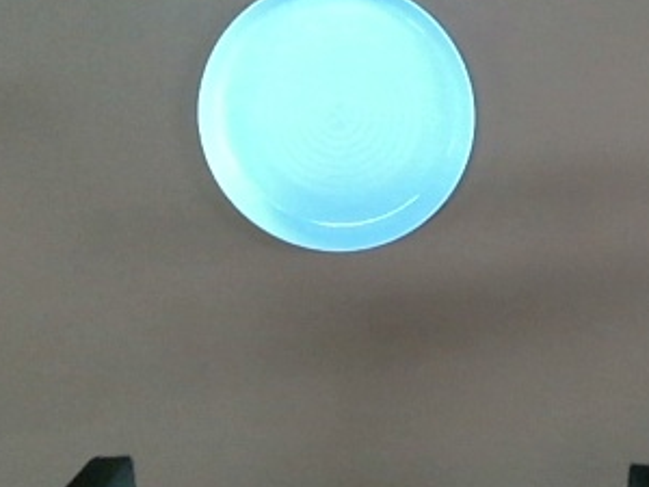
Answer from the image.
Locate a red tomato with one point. I don't see a red tomato.
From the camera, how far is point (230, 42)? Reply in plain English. I'd estimate 559 mm.
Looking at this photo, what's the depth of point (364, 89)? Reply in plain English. Its depth is about 569 mm.
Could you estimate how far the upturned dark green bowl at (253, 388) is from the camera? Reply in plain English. I don't see an upturned dark green bowl.
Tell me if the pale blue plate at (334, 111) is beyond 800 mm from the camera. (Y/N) N
